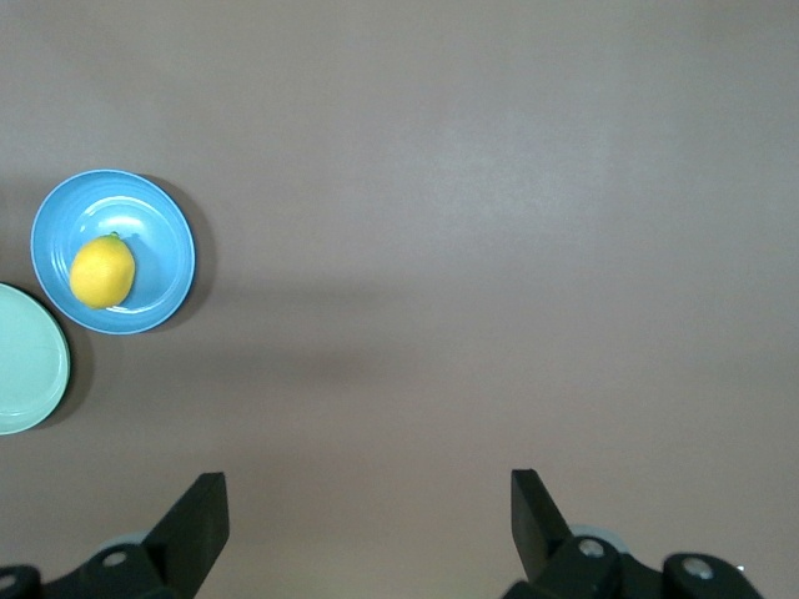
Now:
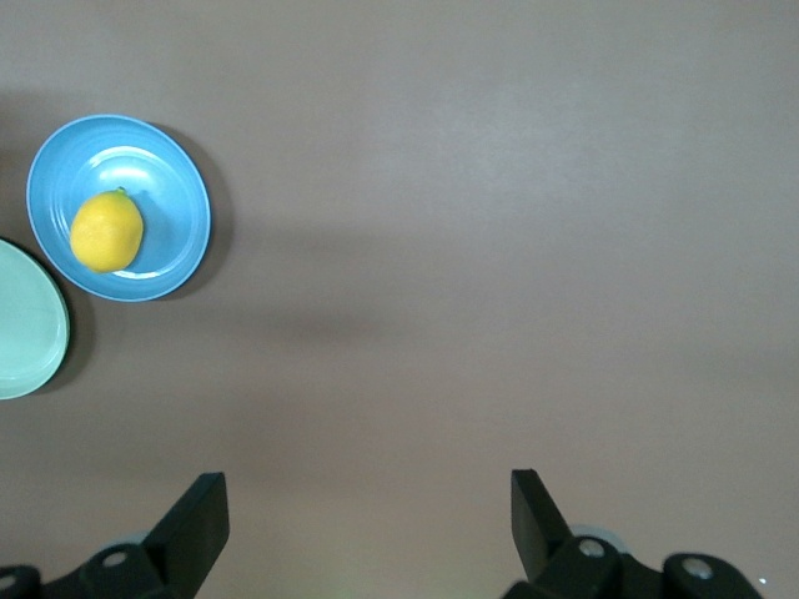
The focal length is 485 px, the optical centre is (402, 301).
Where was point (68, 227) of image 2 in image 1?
[67, 270]
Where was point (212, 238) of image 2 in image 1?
[198, 272]
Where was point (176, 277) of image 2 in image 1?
[166, 309]
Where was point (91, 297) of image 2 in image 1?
[88, 332]
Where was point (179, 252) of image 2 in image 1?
[168, 286]
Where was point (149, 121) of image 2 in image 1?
[137, 173]
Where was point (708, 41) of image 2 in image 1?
[620, 73]
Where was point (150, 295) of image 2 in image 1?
[143, 327]
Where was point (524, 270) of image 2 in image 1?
[481, 282]
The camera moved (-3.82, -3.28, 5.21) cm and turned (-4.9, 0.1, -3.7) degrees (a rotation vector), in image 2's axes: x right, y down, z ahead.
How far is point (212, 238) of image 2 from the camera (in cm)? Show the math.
Match in image 1: (198, 272)
Lens distortion: small
With the camera's turn undone = (198, 272) rotated by (4.9, -0.1, 3.7) degrees = (199, 217)
Shift in y = 217 - 238 = -21 px
Pixels from centre = 217 - 301 = -84 px
Depth = (focal length * move down - pixels from centre * move ahead) / shift = (485 * (-3.28) - (-84) * 5.21) / (-21) = (-1590.8 - (-437.64)) / (-21) = -1153.16 / (-21) = 54.9 cm
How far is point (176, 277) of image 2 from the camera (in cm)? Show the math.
Match in image 1: (166, 309)
Lens distortion: small
With the camera's turn undone = (166, 309) rotated by (4.9, -0.1, 3.7) degrees = (165, 252)
Shift in y = 252 - 277 = -25 px
Pixels from centre = 252 - 301 = -49 px
Depth = (focal length * move down - pixels from centre * move ahead) / shift = (485 * (-3.28) - (-49) * 5.21) / (-25) = (-1590.8 - (-255.29)) / (-25) = -1335.51 / (-25) = 53.4 cm
